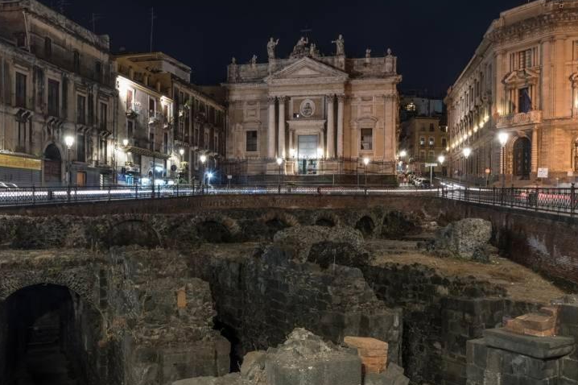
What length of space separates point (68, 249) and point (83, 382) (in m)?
3.81

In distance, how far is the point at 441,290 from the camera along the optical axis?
13.5 meters

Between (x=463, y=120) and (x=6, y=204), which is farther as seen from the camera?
(x=463, y=120)

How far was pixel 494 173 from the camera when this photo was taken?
171ft

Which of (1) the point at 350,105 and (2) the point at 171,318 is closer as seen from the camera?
(2) the point at 171,318

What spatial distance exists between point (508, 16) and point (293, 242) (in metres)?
43.3

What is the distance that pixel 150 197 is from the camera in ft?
98.9

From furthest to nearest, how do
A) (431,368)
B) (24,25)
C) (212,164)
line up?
1. (212,164)
2. (24,25)
3. (431,368)

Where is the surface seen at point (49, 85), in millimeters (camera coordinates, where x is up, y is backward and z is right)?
(7789, -38055, -17490)

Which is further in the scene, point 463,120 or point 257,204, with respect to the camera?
point 463,120

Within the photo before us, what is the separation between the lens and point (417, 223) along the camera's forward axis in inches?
1352

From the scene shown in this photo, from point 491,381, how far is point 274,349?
4.31m

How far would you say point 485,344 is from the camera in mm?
9045

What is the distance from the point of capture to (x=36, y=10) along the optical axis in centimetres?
3724

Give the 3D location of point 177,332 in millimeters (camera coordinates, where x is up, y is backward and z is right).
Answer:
(-2750, -10213, -2195)

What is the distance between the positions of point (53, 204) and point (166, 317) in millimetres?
13298

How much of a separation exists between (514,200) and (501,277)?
7.37 m

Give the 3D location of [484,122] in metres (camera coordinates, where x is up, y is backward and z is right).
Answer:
(7.62, -56.63, 21.36)

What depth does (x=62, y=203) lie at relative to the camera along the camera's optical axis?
21.9 m

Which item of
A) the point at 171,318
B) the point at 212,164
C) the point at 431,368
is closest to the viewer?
the point at 171,318

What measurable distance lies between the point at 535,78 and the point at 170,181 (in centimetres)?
3689

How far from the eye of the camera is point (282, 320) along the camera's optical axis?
42.2ft

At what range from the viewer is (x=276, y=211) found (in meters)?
31.2
